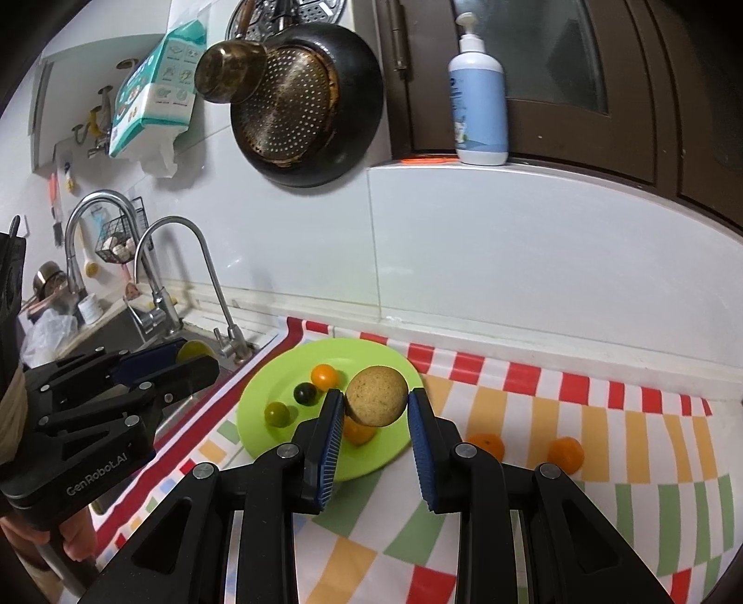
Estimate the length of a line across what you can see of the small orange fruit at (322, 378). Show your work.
True size ~ 3.5 cm
Endpoints: (311, 382), (339, 372)
Size in pixels = sqrt((339 - 311)**2 + (382 - 372)**2) = 30 px
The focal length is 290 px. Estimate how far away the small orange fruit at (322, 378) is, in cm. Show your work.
Distance = focal length * true size / size in pixels = 290 * 3.5 / 30 = 33.8 cm
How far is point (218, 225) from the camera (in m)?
0.444
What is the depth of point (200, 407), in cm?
32.7
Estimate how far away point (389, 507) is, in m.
0.216
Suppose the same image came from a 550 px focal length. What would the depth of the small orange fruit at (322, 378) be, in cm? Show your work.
Distance = focal length * true size / size in pixels = 550 * 3.5 / 30 = 64.2 cm
